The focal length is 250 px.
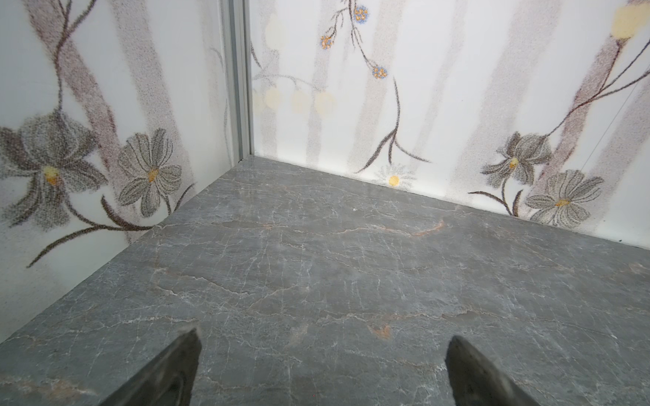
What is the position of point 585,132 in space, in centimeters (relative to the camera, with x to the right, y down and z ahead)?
(40.6, -10.3, 39.0)

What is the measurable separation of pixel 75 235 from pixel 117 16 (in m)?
0.220

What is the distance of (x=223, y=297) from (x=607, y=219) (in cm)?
62.1

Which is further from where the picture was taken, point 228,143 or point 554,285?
point 228,143

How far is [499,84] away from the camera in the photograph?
15.31 inches

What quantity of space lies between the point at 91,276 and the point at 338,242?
0.257m

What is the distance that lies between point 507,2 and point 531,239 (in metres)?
0.318

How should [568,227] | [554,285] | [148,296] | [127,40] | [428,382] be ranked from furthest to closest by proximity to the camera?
[568,227], [554,285], [127,40], [148,296], [428,382]

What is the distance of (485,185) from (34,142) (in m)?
0.600

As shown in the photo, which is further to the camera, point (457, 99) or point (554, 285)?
point (457, 99)

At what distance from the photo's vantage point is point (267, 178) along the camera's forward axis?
1.399 feet

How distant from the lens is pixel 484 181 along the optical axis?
45.6 cm

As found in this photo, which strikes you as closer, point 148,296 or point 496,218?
point 148,296

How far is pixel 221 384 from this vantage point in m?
0.180

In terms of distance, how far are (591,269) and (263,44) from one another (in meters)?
0.584

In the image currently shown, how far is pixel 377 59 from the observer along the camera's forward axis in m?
0.409

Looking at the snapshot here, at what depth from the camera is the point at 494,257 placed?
12.95 inches

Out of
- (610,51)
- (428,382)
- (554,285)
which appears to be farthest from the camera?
(610,51)

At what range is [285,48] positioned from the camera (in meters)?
0.429

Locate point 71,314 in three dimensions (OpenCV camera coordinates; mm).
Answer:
(-214, 88, 206)

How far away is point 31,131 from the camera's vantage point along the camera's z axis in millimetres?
211

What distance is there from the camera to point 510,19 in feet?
1.154

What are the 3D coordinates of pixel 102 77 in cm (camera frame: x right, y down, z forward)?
(-23.2, -12.2, 25.6)
